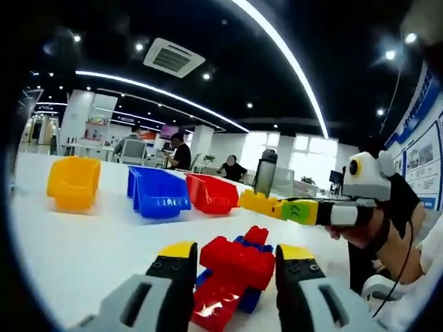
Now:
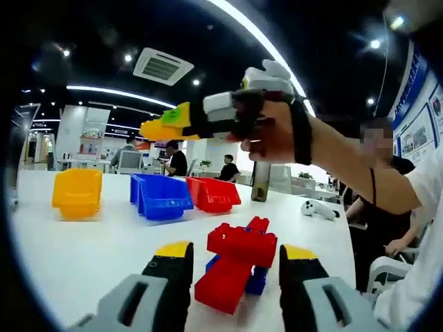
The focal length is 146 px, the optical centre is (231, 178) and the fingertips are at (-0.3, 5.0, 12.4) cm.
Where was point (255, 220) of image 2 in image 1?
[254, 230]
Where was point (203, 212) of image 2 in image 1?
[201, 213]
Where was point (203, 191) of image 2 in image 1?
[202, 191]
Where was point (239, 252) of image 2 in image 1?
[234, 269]
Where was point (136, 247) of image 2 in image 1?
[128, 248]
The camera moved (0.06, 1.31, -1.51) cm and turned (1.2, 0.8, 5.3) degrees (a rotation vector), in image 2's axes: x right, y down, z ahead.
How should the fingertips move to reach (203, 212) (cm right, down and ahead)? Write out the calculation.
Match in image 1: (201, 213)
Lens distortion: small
With the camera's turn undone = (201, 213) rotated by (-1.2, -0.8, -5.3) degrees = (202, 219)
Parallax in y = 219 − 212 = 7 px, too small to triangulate
Depth ≈ 37.3 cm
Right of the camera ≈ -7.4 cm
Down from the camera ≈ 8.9 cm
From the fingertips = (right, down, depth) − fingertips = (-7.4, 8.9, 37.3) − (-0.3, 5.0, 12.4) = (-7.1, 3.9, 24.9) cm
Between the fingers? no
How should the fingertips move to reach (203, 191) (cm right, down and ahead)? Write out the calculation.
Match in image 1: (202, 191)
Lens distortion: small
With the camera's turn undone = (202, 191) rotated by (-1.2, -0.8, -5.3) degrees = (201, 197)
Parallax in y = 197 − 191 = 6 px, too small to triangulate
Depth ≈ 37.9 cm
Right of the camera = (x − centre x) × depth / focal length = (203 − 231) × 37.9 / 146 = -7.3 cm
Down from the camera = (y − centre y) × depth / focal length = (191 − 178) × 37.9 / 146 = 3.4 cm
From the fingertips = (right, down, depth) − fingertips = (-7.3, 3.4, 37.9) − (-0.3, 5.0, 12.4) = (-7.0, -1.6, 25.5) cm
Between the fingers? no
